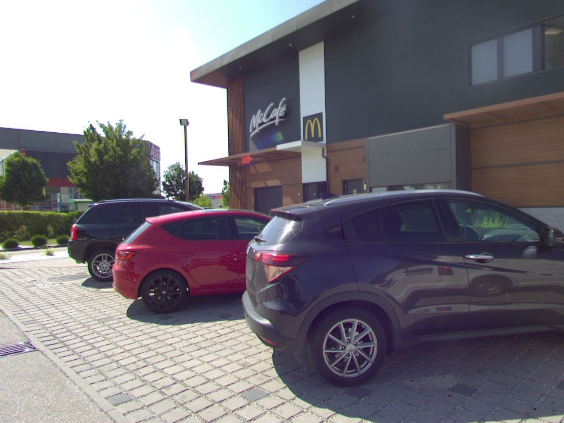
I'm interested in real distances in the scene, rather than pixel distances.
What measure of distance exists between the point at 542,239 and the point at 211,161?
2078cm

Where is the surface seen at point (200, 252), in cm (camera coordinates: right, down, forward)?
(-119, 57, 606)

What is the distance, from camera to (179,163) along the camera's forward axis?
62.9 metres

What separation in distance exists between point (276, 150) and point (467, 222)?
52.0 ft

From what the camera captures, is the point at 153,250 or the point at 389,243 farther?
the point at 153,250

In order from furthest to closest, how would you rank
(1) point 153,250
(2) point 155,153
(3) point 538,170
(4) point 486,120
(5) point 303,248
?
1. (2) point 155,153
2. (4) point 486,120
3. (3) point 538,170
4. (1) point 153,250
5. (5) point 303,248

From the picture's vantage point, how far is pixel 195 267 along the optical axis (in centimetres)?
598

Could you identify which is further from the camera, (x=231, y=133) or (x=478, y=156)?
(x=231, y=133)

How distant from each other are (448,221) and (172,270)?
163 inches

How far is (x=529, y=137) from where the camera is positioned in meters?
12.7

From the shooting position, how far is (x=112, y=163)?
2410 centimetres

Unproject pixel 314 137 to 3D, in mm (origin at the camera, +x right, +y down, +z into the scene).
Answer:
(1533, -3409, 19497)

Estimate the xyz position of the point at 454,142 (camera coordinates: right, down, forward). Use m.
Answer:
(5.60, -2.18, 13.32)

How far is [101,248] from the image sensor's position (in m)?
8.84

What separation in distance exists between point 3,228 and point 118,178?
5989 millimetres

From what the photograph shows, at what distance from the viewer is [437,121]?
1494 cm

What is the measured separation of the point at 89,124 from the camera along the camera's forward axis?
2492cm

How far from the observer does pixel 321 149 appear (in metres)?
19.2

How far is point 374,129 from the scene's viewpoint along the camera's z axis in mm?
16952

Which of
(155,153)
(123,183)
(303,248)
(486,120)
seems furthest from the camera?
(155,153)

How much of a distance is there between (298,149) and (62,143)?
162 feet

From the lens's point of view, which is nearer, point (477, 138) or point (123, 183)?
point (477, 138)

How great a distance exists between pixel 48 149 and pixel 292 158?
4784 centimetres
